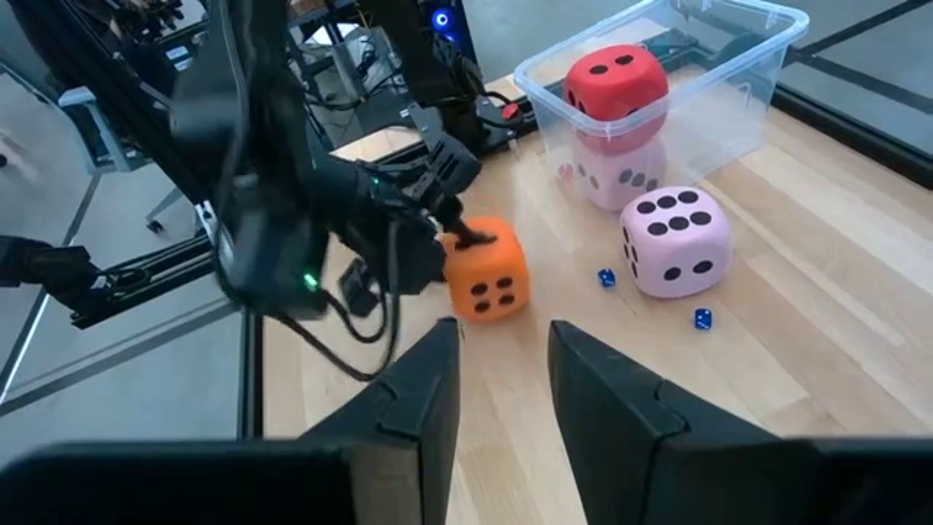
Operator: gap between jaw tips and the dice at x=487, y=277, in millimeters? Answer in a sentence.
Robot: The gap from the gripper tips to the dice at x=487, y=277 is around 341 mm.
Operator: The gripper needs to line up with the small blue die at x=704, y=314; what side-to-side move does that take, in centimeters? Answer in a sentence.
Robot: To be in line with the small blue die at x=704, y=314, the fingertips should slide 21.0 cm to the right.
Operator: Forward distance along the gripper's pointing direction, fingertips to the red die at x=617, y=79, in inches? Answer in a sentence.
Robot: The approach depth from the fingertips to the red die at x=617, y=79 is about 15.0 in.
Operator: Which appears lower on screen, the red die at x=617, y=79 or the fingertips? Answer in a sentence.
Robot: The fingertips are lower in the frame.
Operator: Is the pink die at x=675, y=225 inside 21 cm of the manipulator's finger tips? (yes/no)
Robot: No.
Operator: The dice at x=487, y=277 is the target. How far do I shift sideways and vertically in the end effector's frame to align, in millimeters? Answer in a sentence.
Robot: The sideways and vertical offset from the gripper's axis to the dice at x=487, y=277 is 11 mm to the right and 119 mm down.
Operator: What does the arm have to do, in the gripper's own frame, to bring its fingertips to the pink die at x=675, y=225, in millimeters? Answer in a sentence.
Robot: The hand-frame displacement from the fingertips to the pink die at x=675, y=225 is 178 mm to the right, 64 mm down and 309 mm forward.
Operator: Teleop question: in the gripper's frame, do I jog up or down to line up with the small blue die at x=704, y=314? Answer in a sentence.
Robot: In gripper coordinates, pointing straight at the small blue die at x=704, y=314 requires the gripper to move down.
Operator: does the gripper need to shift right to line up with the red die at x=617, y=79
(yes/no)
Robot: Yes.
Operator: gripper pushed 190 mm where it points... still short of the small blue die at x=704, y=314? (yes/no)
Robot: Yes.
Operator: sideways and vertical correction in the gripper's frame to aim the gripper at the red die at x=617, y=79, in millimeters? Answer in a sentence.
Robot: The in-plane displacement from the gripper axis to the red die at x=617, y=79 amounts to 134 mm to the right and 58 mm up.
